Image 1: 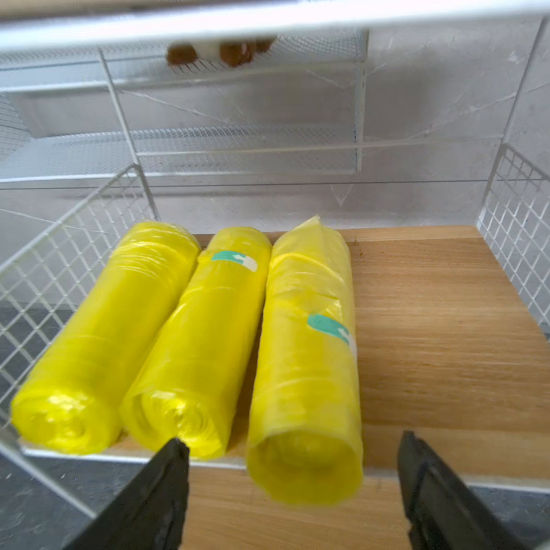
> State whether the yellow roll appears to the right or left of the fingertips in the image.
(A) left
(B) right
A
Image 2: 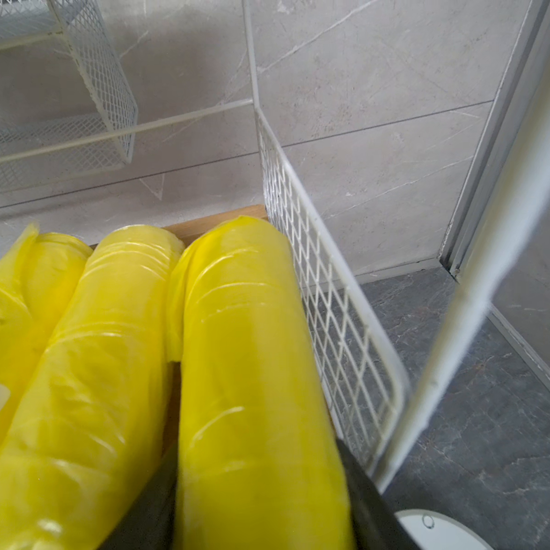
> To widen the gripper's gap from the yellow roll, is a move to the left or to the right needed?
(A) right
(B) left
A
